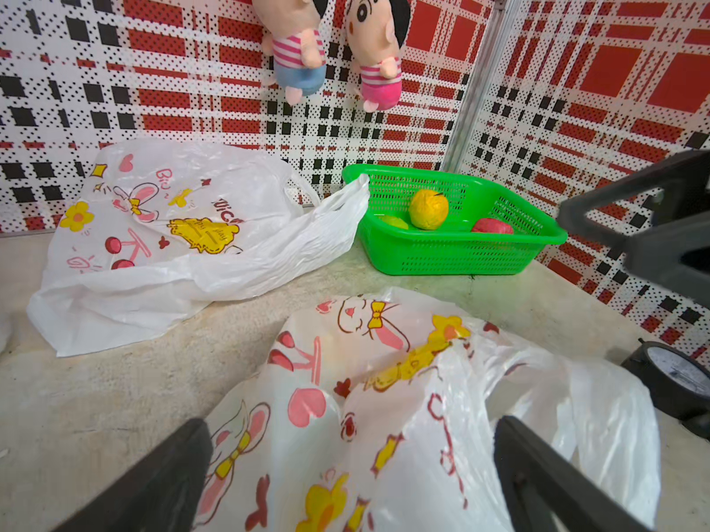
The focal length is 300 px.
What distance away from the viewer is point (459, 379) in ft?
0.555

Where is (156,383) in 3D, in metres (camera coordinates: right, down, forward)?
(-0.189, 0.105, 0.282)

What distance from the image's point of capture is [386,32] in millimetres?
457

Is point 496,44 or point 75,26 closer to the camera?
point 75,26

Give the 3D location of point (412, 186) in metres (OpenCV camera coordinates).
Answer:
(0.124, -0.162, 0.651)

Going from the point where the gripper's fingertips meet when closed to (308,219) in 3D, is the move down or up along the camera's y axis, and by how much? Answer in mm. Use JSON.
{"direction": "up", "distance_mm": 105}

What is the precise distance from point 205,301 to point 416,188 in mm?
477

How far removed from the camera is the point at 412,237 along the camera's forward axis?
16.35 inches

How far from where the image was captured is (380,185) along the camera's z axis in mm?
629

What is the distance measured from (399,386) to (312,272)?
0.307 m

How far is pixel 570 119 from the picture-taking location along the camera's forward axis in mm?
618

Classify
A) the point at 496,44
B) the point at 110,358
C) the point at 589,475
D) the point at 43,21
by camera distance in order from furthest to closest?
1. the point at 496,44
2. the point at 43,21
3. the point at 110,358
4. the point at 589,475

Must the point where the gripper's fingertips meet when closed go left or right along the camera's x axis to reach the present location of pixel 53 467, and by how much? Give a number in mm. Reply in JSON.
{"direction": "left", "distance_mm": 221}

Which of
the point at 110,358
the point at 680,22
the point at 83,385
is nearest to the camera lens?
the point at 83,385

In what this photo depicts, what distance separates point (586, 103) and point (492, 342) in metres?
0.632

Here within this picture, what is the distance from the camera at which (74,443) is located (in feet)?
0.756

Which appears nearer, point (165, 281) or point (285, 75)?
point (165, 281)

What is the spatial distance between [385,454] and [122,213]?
0.426 metres

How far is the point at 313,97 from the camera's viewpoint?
577 mm

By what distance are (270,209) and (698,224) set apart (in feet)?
1.427

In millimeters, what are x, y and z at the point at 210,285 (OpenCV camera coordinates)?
(-149, 18, 305)

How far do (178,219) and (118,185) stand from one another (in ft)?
0.282

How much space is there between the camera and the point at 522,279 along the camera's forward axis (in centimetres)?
56.2

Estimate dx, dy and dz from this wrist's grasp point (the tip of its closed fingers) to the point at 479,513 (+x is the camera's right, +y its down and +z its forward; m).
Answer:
(0.053, 0.045, 0.028)

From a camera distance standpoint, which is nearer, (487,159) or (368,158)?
(368,158)

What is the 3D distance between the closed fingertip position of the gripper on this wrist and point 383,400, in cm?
8.0

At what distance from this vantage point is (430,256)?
467mm
